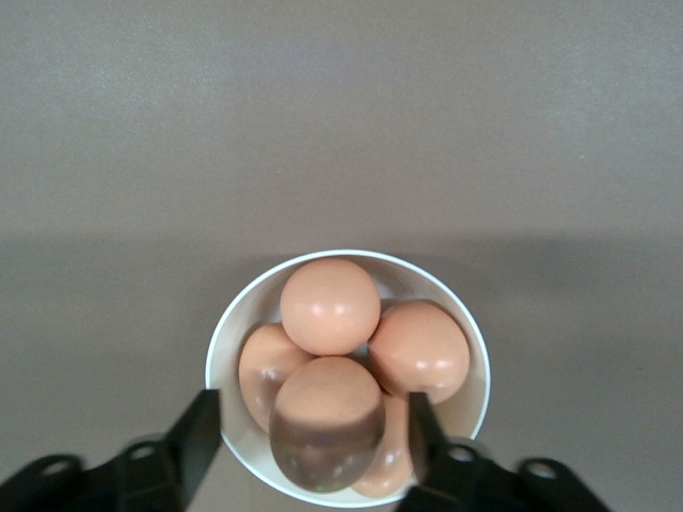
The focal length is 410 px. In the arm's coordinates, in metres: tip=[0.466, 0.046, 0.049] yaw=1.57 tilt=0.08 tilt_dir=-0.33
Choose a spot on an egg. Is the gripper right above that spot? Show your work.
Egg: pixel (327, 422)
Going straight down, the gripper lands at: (316, 407)
Gap right in the image ~ 0.005 m
Gap up in the image ~ 0.006 m (measured parallel to the ground, though from here the point appears below the landing spot)
Image right, in the arm's axes = (cos(yaw), sin(yaw)) = (cos(1.57), sin(1.57)) = (0.001, 1.000)
Image up, in the arm's axes = (-sin(yaw), cos(yaw)) = (-1.000, 0.001)
Move = gap right * image right + gap up * image up = 0.005 * (0.001, 1.000) + 0.006 * (-1.000, 0.001) = (-0.006, 0.005) m
New position = tip + move = (0.466, 0.046) + (-0.006, 0.005) = (0.460, 0.051) m
Distance to move = sqrt((-0.006)**2 + 0.005**2) = 0.008 m
Lined up (within 0.02 m)? 0.008 < 0.02, so yes
